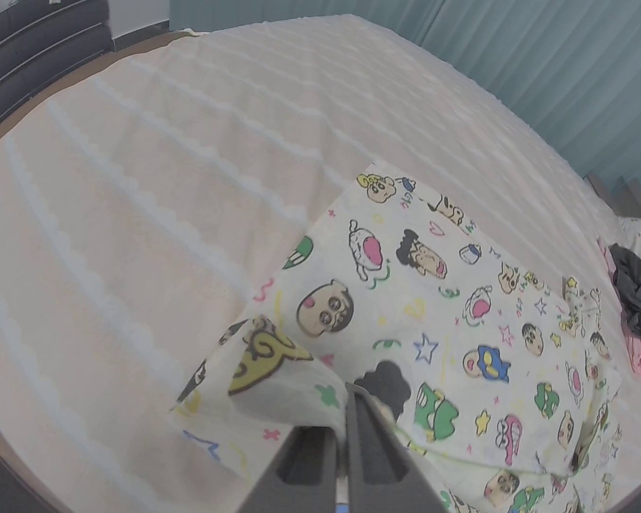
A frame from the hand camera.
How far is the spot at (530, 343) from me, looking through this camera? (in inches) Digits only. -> 8.9
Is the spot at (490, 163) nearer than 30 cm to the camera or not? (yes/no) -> No
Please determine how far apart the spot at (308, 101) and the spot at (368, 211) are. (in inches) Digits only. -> 8.2
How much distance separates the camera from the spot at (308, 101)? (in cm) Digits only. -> 32.8
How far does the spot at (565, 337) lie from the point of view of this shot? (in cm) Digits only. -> 24.2
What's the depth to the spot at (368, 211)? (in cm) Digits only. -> 25.0
